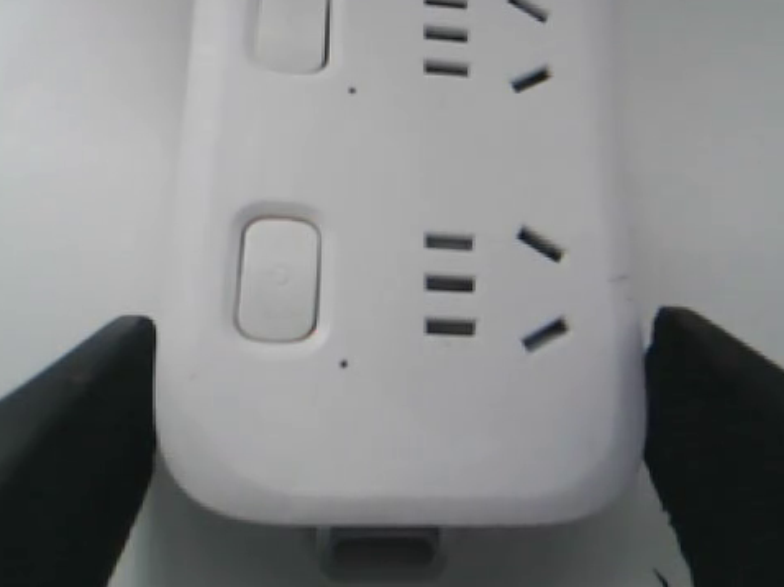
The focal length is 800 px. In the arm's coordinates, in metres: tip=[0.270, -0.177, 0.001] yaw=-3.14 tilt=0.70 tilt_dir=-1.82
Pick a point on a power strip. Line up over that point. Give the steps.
Power strip: pixel (397, 389)
Where the gripper would land: (405, 403)
Gap right in the picture ≈ -0.003 m
Gap up in the picture ≈ 0.002 m
Picture right, in the arm's axes = (cos(yaw), sin(yaw)) = (cos(-3.14), sin(-3.14)) = (-1.000, -0.002)
Picture up, in the arm's axes = (-sin(yaw), cos(yaw)) = (0.002, -1.000)
Move = gap right · picture right + gap up · picture up = -0.003 · (-1.000, -0.002) + 0.002 · (0.002, -1.000) = (0.003, -0.002) m
Goal = tip + move = (0.270, -0.177) + (0.003, -0.002) = (0.273, -0.179) m
Distance to move = √(0.003² + (-0.002)²) = 0.004 m
Lined up before the move (within 0.02 m)? 0.004 < 0.02, so yes
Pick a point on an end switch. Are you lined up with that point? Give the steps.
End switch: pixel (278, 277)
Where the gripper would land: (405, 403)
Gap right in the picture ≈ -0.020 m
Gap up in the picture ≈ 0.017 m
Picture right, in the arm's axes = (cos(yaw), sin(yaw)) = (cos(-3.14), sin(-3.14)) = (-1.000, -0.002)
Picture up, in the arm's axes = (-sin(yaw), cos(yaw)) = (0.002, -1.000)
Move = gap right · picture right + gap up · picture up = -0.020 · (-1.000, -0.002) + 0.017 · (0.002, -1.000) = (0.020, -0.017) m
Goal = tip + move = (0.270, -0.177) + (0.020, -0.017) = (0.290, -0.194) m
Distance to move = √(0.020² + (-0.017)²) = 0.026 m
Lined up (within 0.02 m)? 0.026 ≥ 0.02, so no
